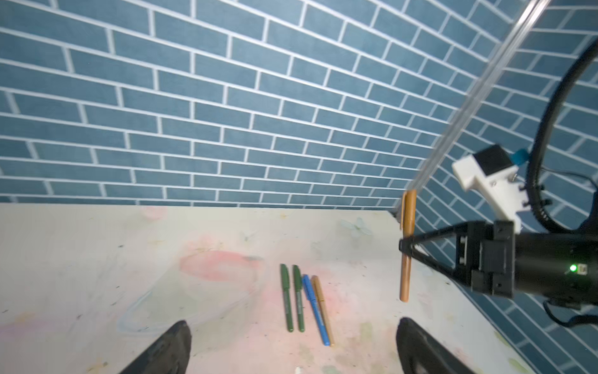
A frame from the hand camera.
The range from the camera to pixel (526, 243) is 0.188 m.
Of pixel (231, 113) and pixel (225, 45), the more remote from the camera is pixel (231, 113).
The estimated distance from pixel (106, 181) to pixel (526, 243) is 0.693 m.
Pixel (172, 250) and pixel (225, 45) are 0.398 m apart.
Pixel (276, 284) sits 0.452 m from the camera.
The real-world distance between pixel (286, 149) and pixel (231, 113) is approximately 0.163 m.
